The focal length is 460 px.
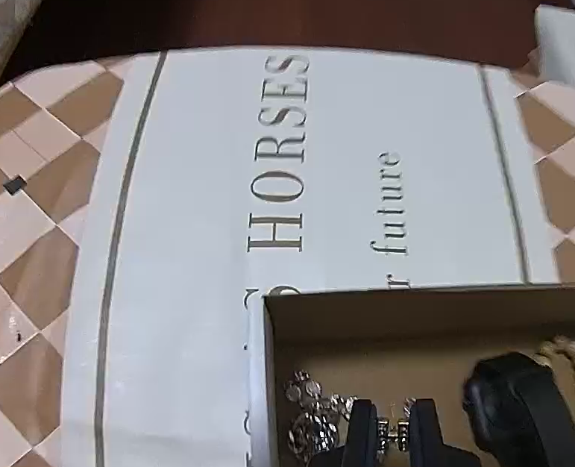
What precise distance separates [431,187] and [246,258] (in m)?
0.111

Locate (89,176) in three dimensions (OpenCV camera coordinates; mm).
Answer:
(-119, -36, 255)

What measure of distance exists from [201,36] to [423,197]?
0.871 meters

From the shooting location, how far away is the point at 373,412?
109mm

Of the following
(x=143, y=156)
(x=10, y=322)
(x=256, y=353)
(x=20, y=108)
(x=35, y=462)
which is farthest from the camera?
(x=20, y=108)

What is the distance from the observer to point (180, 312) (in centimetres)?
22.0

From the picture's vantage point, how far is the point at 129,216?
0.243 m

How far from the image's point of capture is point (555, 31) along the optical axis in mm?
706

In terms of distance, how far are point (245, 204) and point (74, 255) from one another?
10.0 cm

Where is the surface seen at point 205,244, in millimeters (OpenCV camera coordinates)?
(-43, 5, 236)

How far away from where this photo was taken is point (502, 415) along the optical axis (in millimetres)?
171

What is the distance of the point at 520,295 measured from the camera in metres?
0.160

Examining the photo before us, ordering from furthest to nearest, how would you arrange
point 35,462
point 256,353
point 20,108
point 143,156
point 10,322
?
point 20,108, point 143,156, point 10,322, point 35,462, point 256,353

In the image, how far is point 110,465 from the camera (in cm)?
18.8

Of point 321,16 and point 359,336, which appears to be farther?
point 321,16

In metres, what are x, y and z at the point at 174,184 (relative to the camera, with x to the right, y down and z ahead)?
(-0.064, -0.028, 0.251)

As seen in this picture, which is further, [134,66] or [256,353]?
[134,66]

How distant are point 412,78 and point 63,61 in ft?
3.098

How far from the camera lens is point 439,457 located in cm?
8.5

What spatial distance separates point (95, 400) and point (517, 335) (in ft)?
0.711

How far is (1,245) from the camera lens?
0.778 feet

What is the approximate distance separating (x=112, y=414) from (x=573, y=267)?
26.6 centimetres

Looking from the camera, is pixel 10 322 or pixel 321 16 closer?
pixel 10 322
